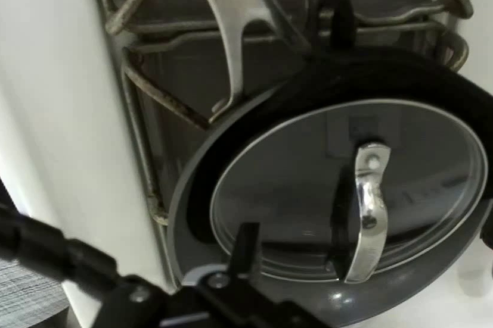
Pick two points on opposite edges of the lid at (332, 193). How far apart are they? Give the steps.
Actual span ≈ 16.2 cm
Edges: (210, 219), (486, 161)
Span in pixels = √((486 − 210)² + (219 − 161)²) = 282 px
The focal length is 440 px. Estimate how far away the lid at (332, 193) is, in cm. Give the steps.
Depth = focal length × actual span ÷ span in pixels = 440 × 16.2 ÷ 282 = 25.3 cm
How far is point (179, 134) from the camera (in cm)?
29.0
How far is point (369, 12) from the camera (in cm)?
27.4
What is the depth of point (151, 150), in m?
0.291
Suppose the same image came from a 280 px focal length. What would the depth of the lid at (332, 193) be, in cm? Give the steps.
Depth = focal length × actual span ÷ span in pixels = 280 × 16.2 ÷ 282 = 16.1 cm
